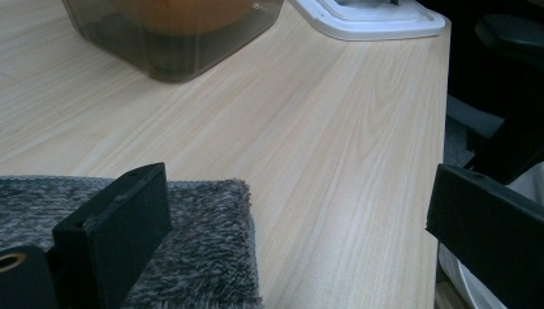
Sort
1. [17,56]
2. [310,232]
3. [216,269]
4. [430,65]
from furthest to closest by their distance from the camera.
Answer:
1. [430,65]
2. [17,56]
3. [310,232]
4. [216,269]

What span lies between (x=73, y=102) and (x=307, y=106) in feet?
0.610

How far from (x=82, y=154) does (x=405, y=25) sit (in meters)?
0.415

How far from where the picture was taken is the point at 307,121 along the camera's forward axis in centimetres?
24.6

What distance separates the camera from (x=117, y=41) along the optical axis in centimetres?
22.9

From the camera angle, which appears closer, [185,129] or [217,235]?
[217,235]

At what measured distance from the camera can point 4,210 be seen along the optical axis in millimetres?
142

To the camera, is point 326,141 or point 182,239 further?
point 326,141

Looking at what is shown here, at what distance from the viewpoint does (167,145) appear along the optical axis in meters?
0.200

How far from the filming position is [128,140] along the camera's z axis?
0.196 metres

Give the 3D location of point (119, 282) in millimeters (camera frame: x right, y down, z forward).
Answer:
(-35, 29, 64)

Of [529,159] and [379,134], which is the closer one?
[379,134]

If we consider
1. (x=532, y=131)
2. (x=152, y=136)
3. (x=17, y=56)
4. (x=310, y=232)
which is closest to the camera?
(x=310, y=232)

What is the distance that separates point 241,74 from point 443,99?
0.746ft

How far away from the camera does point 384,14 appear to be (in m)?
0.398

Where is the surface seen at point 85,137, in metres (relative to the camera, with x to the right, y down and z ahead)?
(-0.126, -0.011, 0.190)

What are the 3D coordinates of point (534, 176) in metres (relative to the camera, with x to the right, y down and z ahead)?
(0.305, 0.026, 0.325)

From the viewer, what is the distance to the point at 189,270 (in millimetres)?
125

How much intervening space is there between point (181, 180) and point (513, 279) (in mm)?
167

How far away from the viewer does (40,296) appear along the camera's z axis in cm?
4.8

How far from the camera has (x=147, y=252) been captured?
2.99 inches

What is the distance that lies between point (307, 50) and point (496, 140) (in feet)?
1.301

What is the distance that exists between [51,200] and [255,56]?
0.215 m
